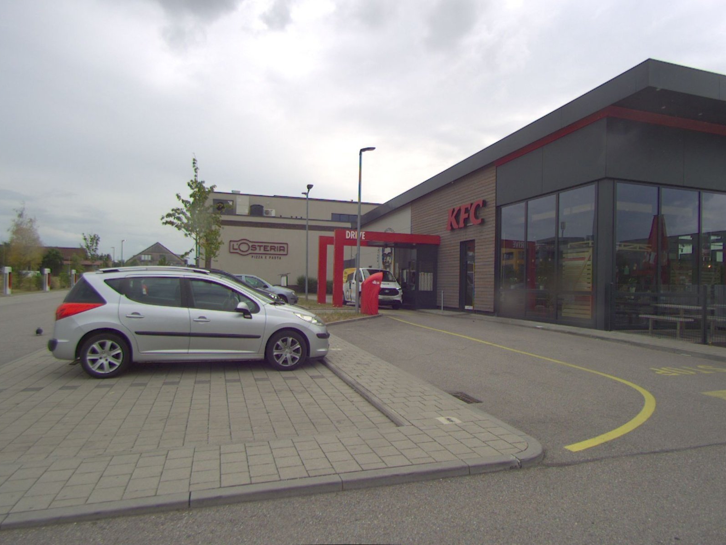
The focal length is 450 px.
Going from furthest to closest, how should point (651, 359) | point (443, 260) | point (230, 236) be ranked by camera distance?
point (230, 236)
point (443, 260)
point (651, 359)

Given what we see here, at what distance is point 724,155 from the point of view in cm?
1411

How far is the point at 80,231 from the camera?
4731 centimetres

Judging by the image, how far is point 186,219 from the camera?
1601 centimetres

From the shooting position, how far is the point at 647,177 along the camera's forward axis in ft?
43.2

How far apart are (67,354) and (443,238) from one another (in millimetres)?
16977

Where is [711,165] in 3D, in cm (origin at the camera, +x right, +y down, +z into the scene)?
(1068, -315, 1398)

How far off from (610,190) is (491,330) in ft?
17.0

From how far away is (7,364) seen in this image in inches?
266

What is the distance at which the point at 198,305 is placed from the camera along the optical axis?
6486 mm

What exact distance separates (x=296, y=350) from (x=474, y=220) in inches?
506

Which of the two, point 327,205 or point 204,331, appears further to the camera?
point 327,205

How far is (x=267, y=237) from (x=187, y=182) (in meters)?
26.5

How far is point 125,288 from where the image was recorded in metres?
6.30

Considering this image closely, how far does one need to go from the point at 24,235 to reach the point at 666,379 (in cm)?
6739

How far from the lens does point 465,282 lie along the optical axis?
75.8 ft

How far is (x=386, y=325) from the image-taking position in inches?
507

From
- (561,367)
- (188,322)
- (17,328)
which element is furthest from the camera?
(17,328)

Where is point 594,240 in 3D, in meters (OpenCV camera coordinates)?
(6.57, -0.85, 12.85)

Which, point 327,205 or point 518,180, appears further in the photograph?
point 327,205

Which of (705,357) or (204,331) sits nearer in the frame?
(204,331)

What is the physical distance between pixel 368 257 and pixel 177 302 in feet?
82.2

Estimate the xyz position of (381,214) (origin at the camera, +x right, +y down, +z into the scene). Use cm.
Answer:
(120, -361, 2906)
